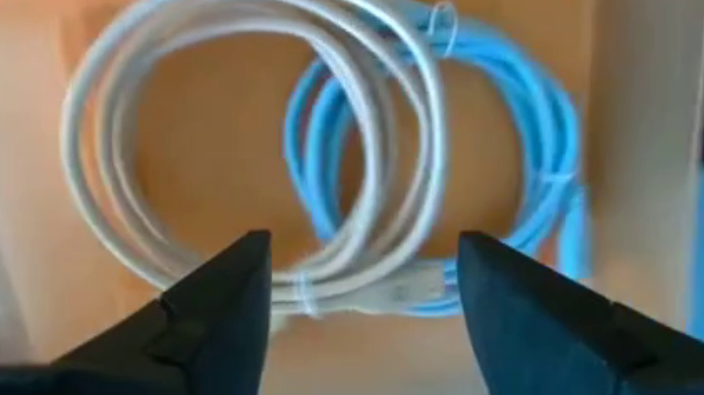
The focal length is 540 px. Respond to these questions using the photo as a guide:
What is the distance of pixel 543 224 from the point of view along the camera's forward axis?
0.247 meters

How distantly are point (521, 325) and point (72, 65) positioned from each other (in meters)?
0.219

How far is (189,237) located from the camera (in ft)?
0.846

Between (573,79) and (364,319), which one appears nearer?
(573,79)

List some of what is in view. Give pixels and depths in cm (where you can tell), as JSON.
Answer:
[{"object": "coiled white USB cable", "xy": [120, 222]}, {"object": "orange tray", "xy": [646, 115], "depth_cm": 22.0}, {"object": "light blue coil", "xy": [521, 182], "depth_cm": 26.0}]

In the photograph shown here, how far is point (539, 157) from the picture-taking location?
24.2 centimetres

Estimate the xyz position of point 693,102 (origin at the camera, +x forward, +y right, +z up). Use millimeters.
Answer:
(196, 120, 34)

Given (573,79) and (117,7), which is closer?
(117,7)

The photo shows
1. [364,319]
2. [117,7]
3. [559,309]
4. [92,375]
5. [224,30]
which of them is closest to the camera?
[92,375]

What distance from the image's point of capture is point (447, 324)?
0.951ft

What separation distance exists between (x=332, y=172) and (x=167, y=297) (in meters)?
0.170

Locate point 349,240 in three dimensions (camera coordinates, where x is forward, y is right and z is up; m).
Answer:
(0.227, -0.001, -0.018)

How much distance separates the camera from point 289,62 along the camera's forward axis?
9.30 inches

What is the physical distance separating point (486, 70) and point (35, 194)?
21.1 centimetres

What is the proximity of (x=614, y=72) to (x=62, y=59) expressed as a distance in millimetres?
240

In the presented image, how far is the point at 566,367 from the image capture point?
6.9 centimetres

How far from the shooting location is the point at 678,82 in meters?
0.201

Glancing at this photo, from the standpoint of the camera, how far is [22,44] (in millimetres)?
219
